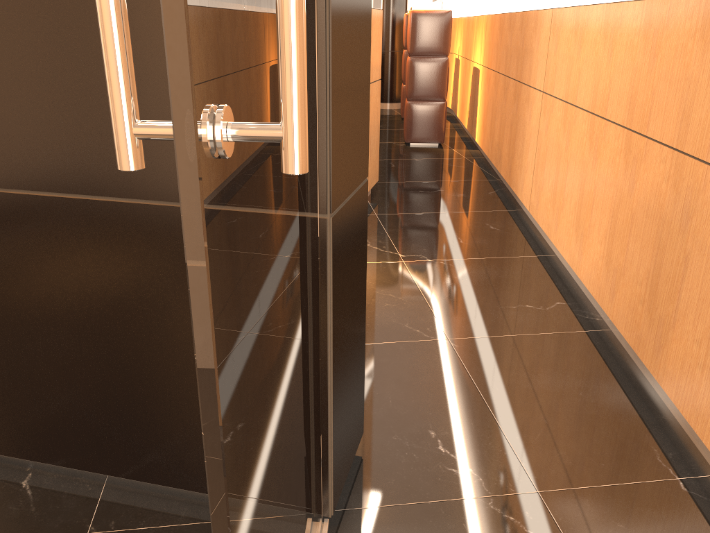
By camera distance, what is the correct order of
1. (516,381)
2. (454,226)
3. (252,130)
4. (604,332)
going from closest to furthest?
1. (252,130)
2. (516,381)
3. (604,332)
4. (454,226)

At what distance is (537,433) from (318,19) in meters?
1.60

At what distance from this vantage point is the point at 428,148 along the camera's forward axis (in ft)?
23.6

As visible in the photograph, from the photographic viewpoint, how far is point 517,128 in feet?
16.0

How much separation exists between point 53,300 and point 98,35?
73 centimetres

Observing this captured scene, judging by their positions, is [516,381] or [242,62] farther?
[516,381]

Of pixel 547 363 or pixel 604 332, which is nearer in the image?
pixel 547 363

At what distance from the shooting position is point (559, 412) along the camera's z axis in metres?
2.30

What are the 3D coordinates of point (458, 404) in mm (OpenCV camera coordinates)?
(394, 526, 2337)

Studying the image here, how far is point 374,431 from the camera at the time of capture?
7.15ft

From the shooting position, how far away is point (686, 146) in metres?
2.14

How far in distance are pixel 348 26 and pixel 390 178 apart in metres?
4.42

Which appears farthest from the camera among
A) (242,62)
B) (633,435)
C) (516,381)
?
(516,381)

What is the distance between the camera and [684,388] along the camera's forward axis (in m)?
2.10

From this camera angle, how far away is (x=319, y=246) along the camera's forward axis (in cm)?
143

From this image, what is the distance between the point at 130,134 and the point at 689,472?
209 cm

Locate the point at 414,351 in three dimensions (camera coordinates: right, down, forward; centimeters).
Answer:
(26, 38, 272)

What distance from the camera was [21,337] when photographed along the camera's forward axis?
1.75 m

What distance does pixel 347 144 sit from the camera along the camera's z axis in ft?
4.87

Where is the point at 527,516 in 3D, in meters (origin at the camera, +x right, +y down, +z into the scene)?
(0.51, 0.74, 1.81)

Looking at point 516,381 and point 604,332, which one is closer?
point 516,381

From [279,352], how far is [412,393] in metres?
1.58

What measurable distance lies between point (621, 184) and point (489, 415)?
1215 mm
